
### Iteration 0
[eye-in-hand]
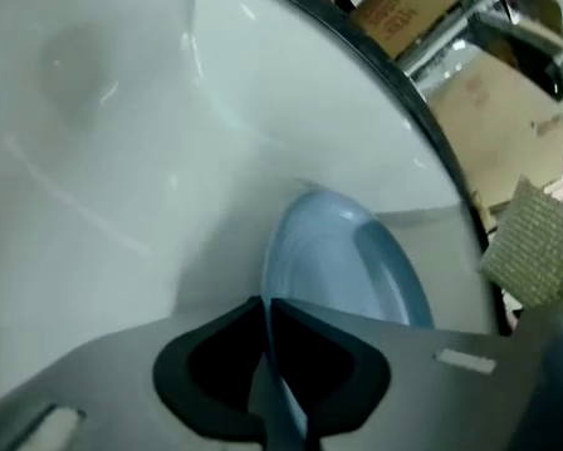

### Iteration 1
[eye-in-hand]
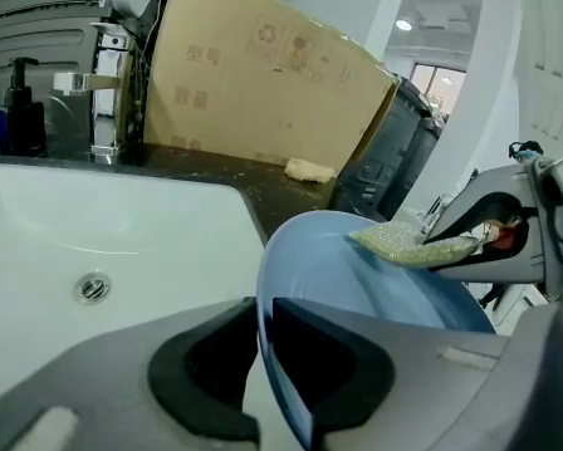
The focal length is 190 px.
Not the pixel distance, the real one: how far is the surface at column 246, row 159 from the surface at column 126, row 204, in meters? 0.240
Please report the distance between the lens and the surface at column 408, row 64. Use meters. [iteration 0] 0.134
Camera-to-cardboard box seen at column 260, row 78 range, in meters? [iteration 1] 0.275
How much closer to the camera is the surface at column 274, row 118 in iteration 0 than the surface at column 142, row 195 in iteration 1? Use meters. 0.079
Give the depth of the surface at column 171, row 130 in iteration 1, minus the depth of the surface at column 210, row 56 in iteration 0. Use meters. 0.182
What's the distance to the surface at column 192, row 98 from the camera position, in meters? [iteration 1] 0.260
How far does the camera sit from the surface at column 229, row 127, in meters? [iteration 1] 0.324
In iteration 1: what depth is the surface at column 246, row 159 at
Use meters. 0.371
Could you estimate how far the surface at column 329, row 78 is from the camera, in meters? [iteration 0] 0.120
